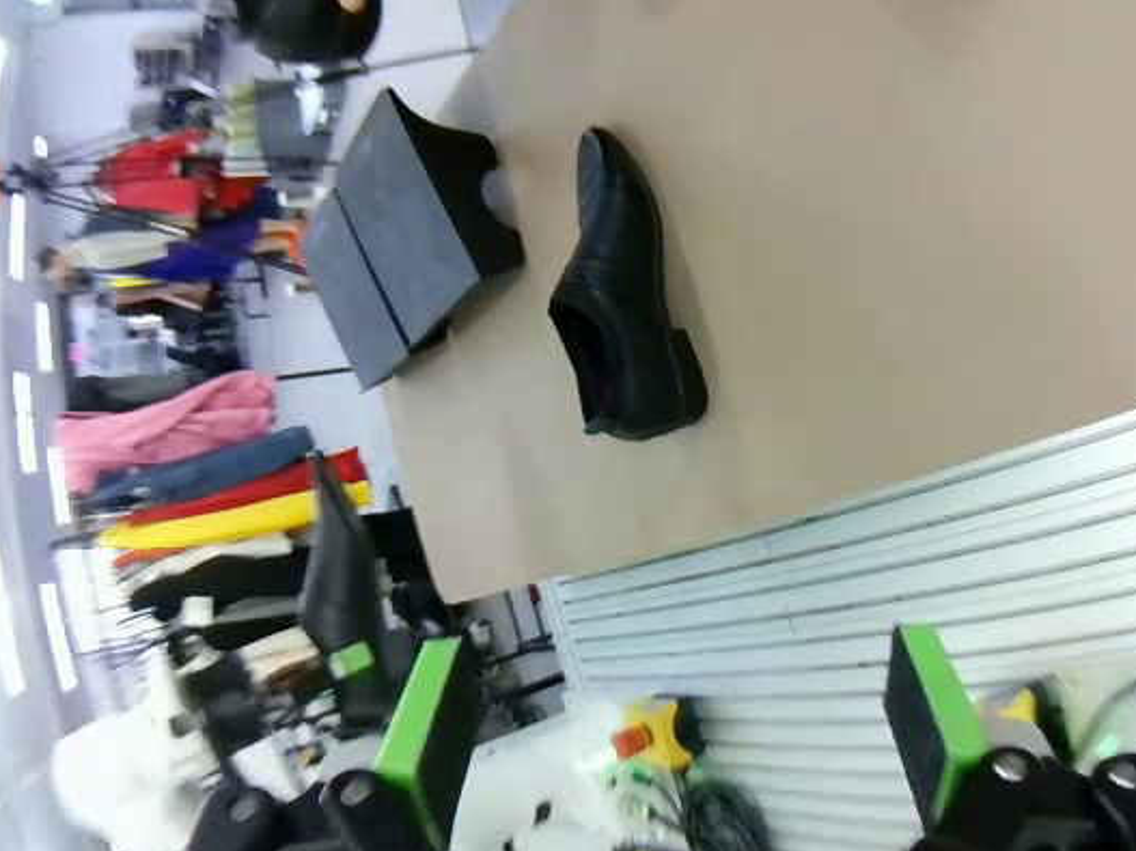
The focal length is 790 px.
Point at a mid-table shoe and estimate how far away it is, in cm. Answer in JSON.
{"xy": [621, 291], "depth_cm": 59.8}
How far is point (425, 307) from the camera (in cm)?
86.5
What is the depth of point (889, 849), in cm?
73.6
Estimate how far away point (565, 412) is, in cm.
80.3
